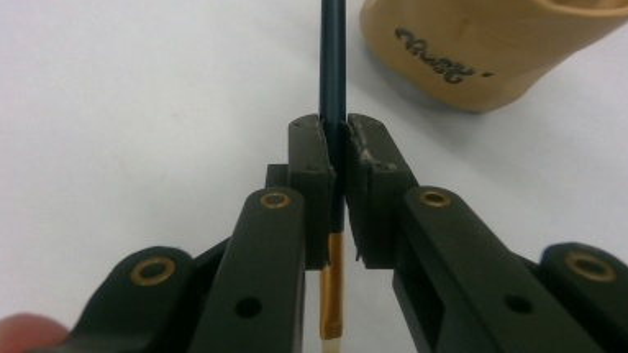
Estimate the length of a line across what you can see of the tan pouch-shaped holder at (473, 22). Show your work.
True size ≈ 8.3 cm
Opposite edges: (364, 35), (604, 35)
Size in the image = 604 − 364 = 240 px
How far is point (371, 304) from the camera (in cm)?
14.7
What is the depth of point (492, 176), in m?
0.158
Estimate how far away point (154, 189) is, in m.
0.159
